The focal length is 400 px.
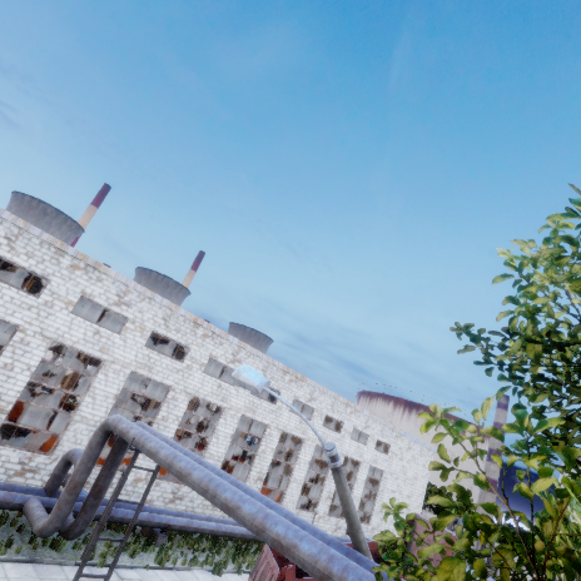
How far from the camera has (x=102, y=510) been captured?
18559mm

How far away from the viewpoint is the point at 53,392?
37471mm

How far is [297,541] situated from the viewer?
27.5ft

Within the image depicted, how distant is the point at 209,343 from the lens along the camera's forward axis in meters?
27.1

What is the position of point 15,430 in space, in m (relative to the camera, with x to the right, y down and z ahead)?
(-19.10, 9.66, 29.24)

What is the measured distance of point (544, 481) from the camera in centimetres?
223

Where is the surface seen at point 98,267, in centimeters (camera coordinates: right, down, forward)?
(-1026, -129, 2180)

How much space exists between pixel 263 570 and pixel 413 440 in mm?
34225

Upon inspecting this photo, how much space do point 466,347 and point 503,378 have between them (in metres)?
0.85

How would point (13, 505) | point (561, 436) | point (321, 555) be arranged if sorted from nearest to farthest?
point (561, 436), point (321, 555), point (13, 505)

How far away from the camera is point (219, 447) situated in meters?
28.0

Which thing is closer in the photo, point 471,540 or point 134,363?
point 471,540

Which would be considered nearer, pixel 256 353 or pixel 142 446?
pixel 142 446

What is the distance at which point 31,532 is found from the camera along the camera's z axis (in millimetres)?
16825

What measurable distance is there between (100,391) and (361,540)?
18.1m

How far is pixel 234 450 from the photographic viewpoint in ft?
170

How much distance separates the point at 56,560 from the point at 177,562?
19.7ft

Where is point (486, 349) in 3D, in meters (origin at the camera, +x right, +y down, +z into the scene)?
(1.77, 0.53, 3.59)

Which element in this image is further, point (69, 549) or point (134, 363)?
point (134, 363)

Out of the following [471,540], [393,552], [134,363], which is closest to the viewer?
[471,540]

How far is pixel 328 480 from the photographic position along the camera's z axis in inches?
1420

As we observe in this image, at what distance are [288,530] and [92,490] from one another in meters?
10.4

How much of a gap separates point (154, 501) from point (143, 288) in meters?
12.7
